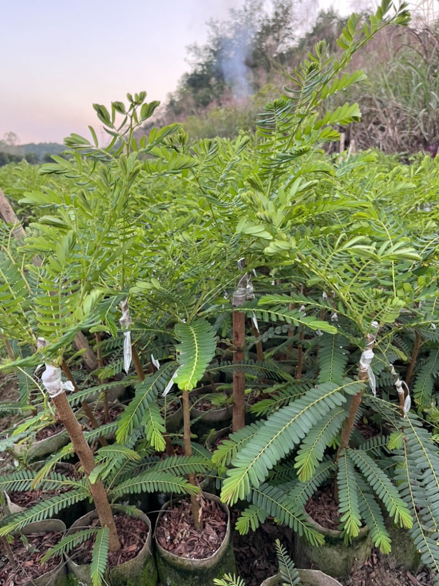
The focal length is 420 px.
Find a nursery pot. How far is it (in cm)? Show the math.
Pixel: (332, 551)
Endpoints: (294, 551), (370, 551)
Apparent size = 370 − 294 = 76 px
True size ≈ 13.1 cm
Distance = focal length × true size ÷ apparent size = 420 × 13.1 ÷ 76 = 72.4 cm
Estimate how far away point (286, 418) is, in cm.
53.3
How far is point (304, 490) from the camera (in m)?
0.684
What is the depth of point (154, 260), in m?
0.584
